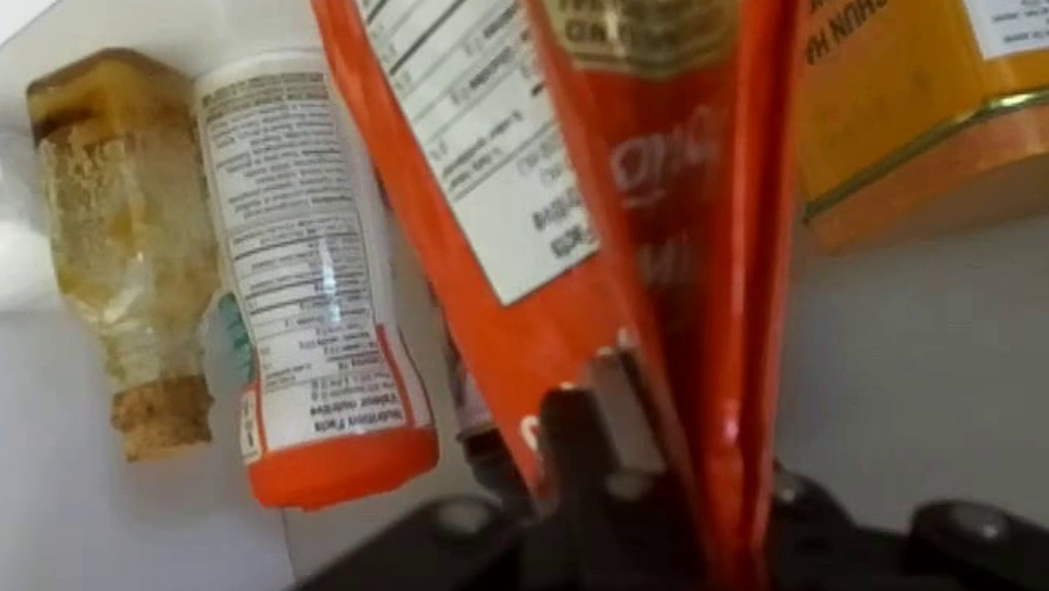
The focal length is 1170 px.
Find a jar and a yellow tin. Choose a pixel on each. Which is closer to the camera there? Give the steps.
Jar: pixel (314, 276), depth ≈ 36.2 cm
Yellow tin: pixel (1000, 21), depth ≈ 25.2 cm
Comparison: 25.2 < 36.2
Answer: yellow tin
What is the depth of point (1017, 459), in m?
0.34
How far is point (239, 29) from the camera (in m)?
0.36
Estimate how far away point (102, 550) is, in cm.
45.6
